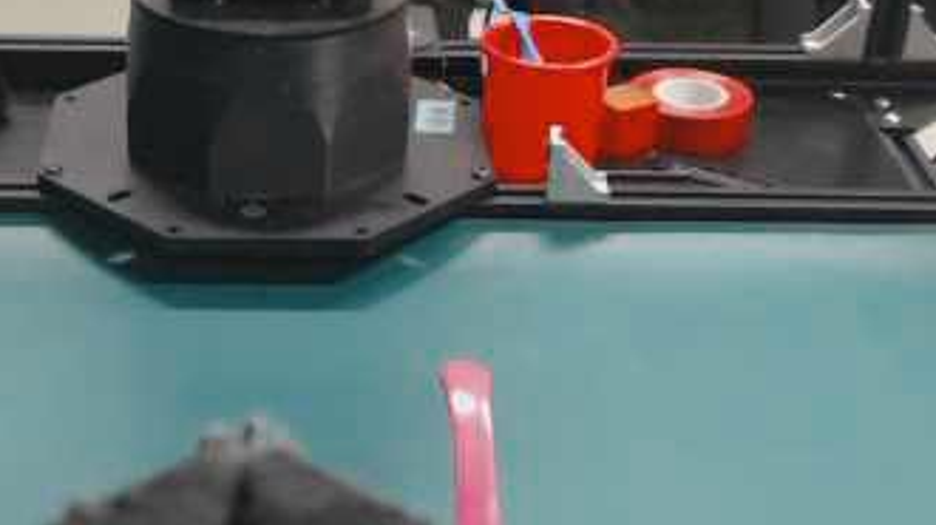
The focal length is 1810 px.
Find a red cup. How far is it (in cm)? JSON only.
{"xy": [548, 92], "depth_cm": 81.7}
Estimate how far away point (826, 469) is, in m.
0.65
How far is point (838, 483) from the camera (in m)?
0.64
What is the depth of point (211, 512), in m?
0.10
